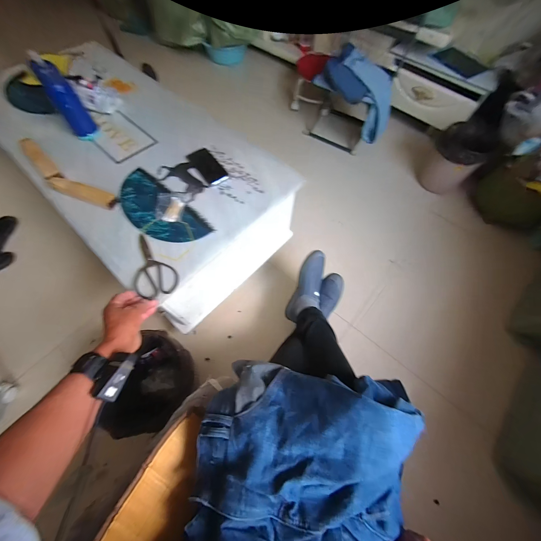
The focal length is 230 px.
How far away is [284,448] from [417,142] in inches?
69.27

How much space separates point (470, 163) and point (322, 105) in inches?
36.67

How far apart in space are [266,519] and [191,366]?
1.273ft

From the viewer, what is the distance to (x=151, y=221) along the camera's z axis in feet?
2.15

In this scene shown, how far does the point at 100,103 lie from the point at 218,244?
76.9 cm

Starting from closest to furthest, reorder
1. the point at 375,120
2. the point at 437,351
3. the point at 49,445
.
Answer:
1. the point at 49,445
2. the point at 437,351
3. the point at 375,120

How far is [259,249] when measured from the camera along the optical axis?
897mm

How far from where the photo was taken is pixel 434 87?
52.36 inches

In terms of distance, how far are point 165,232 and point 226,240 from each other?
0.558 ft

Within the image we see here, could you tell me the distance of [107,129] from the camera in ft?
2.78

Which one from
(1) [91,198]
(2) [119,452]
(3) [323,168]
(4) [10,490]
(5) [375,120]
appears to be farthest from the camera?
(3) [323,168]

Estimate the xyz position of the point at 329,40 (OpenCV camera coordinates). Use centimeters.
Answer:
(36.7, -143.9, 145.2)

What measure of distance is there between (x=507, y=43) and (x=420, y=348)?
5.756ft

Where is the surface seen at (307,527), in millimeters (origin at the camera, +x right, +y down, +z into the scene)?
(52, 359, 324)

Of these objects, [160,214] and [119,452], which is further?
[160,214]

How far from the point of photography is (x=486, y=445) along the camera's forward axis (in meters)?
0.80

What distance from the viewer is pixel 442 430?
867 mm

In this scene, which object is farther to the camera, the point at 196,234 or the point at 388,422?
the point at 196,234

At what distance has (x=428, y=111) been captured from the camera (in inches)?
55.55

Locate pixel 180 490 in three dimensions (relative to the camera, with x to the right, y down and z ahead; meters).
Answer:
(-0.167, 0.411, 0.433)

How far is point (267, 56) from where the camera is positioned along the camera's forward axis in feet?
6.01

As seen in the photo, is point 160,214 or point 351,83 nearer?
point 160,214

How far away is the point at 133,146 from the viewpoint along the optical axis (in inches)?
32.16
